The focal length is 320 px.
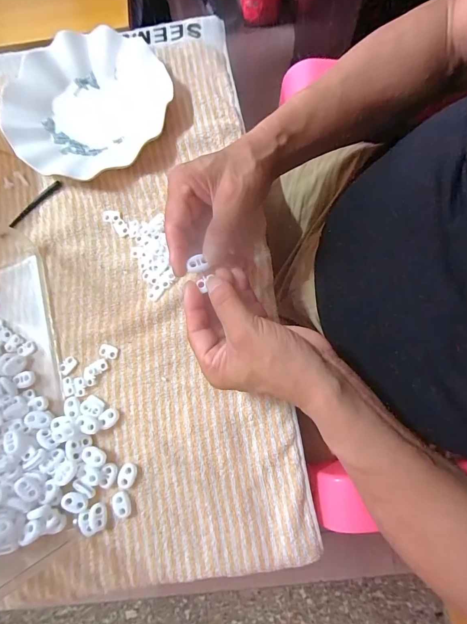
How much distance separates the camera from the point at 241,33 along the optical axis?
1052 mm

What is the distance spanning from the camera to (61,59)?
39.2 cm

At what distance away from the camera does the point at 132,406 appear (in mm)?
311

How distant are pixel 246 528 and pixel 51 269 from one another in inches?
12.74

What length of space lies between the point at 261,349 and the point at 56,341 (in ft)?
0.748

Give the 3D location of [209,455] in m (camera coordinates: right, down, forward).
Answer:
(-0.023, 0.135, 0.295)

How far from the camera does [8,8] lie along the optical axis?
0.450m

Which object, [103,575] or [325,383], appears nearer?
[325,383]

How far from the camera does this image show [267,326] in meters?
0.235

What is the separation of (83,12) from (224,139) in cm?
28.1

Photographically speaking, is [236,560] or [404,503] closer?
[404,503]

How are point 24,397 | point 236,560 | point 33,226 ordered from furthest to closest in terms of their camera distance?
point 33,226 → point 24,397 → point 236,560

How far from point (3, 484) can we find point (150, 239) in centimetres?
26.0

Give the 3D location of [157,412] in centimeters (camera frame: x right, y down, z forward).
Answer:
(-7.3, 9.8, 30.7)

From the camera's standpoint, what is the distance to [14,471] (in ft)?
0.910

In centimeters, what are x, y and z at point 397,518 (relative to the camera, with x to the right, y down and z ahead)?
(12.1, 15.2, 23.0)

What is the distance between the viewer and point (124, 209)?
35.7 centimetres

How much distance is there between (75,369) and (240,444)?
0.589 feet

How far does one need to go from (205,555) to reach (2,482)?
0.618ft

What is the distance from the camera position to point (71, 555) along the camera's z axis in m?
0.281

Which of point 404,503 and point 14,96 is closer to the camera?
point 404,503

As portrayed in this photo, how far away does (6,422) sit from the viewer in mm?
294

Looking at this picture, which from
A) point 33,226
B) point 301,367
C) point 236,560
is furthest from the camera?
point 33,226
